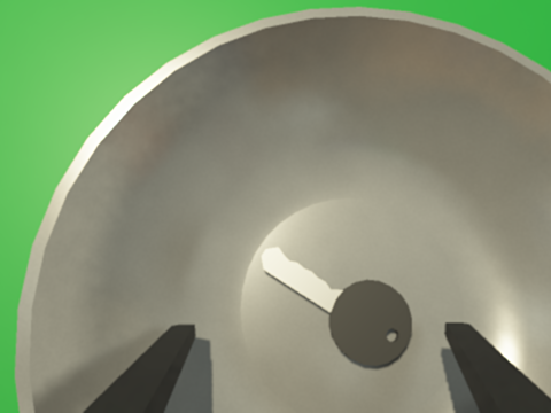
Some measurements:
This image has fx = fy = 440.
The range from the camera to point <277, 368> is 5.4 inches.
distance from the key at <351, 311> to point <311, 227> is roughly 1.2 inches
Weighing point <521, 111> against point <115, 57> for camera distance, the nearer is point <521, 111>.
The key at <351, 311> is at a depth of 5.4 inches.
